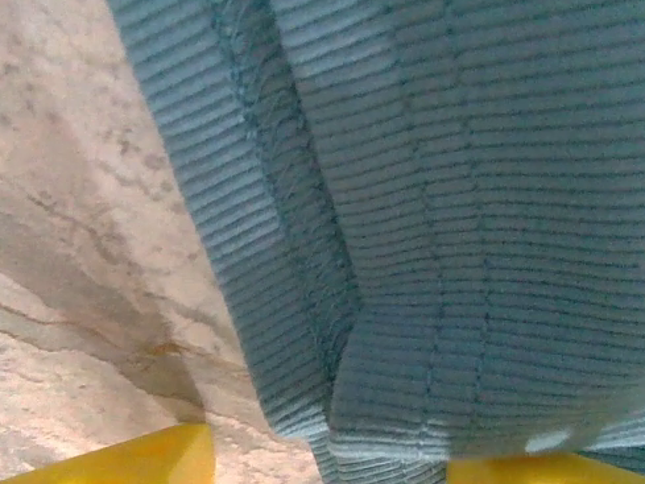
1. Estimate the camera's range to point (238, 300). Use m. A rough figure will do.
0.07 m
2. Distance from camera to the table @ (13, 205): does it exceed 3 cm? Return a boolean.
True
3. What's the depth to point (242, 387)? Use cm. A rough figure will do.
9 cm
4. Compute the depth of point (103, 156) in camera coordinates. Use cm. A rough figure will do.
6 cm
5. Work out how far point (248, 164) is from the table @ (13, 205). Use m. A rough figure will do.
0.03 m
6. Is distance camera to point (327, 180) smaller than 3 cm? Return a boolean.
False
